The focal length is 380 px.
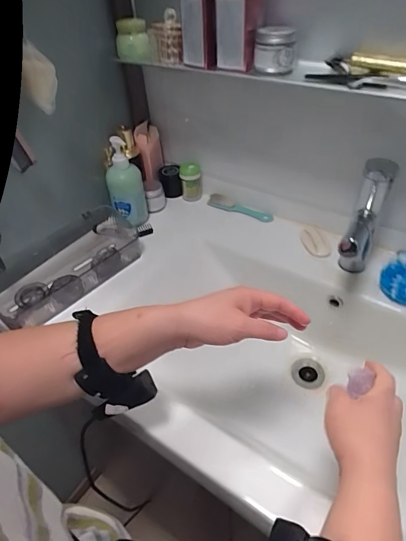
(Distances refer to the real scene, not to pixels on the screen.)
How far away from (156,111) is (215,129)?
155 millimetres

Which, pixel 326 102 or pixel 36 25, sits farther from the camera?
pixel 36 25

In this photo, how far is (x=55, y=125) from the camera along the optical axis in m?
0.772

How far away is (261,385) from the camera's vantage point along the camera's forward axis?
2.327ft

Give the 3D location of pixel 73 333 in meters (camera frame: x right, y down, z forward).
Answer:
(-0.132, 0.065, 0.385)

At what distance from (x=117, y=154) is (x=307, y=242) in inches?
15.87

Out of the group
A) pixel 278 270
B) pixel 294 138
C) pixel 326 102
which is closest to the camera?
pixel 326 102

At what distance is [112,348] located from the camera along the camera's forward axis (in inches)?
14.87

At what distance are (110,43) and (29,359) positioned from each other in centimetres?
62.2

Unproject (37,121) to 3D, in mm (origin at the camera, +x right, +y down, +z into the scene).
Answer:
(-333, -299, 758)

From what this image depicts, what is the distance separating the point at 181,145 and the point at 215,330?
0.566 metres

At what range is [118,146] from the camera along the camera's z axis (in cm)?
70.4

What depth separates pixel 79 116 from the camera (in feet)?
2.553

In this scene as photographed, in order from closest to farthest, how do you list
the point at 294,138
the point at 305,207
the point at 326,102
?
the point at 326,102
the point at 294,138
the point at 305,207

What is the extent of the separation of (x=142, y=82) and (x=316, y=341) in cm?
62.3

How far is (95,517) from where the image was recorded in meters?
0.359

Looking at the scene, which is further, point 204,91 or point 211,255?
point 211,255

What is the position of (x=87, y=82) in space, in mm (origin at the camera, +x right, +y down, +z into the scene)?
(-230, -376, 754)

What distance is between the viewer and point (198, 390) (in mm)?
689

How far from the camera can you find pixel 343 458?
12.19 inches

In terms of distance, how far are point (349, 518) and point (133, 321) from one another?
9.67 inches

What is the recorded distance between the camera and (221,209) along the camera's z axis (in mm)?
848
